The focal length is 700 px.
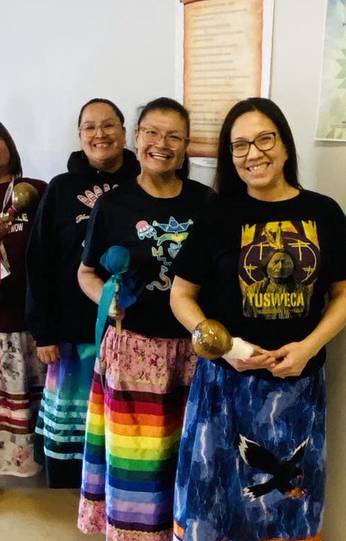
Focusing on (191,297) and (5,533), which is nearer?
(191,297)

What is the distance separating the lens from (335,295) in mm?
1696

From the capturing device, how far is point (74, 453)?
7.14 feet

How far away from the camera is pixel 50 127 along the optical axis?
2.73 metres

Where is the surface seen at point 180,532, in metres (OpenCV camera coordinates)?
(0.02, 0.66, 1.74)

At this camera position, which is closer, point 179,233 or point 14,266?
point 179,233

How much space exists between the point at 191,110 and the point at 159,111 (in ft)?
1.39

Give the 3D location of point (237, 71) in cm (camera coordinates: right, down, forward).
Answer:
(18, -56, 200)

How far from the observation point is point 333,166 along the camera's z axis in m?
1.84

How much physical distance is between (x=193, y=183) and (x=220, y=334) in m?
0.52

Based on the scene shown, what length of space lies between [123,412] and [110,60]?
49.0 inches

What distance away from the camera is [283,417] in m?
1.68

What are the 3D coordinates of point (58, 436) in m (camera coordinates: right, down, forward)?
(-0.36, 0.52, 2.15)

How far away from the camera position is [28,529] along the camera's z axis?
225cm

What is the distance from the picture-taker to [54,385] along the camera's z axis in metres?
2.14

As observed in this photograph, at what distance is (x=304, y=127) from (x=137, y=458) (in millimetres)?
985

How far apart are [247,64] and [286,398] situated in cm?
93

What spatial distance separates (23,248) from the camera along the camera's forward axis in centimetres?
216

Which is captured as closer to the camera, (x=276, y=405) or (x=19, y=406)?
(x=276, y=405)

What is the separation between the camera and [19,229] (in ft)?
7.11

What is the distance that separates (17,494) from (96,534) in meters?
0.39
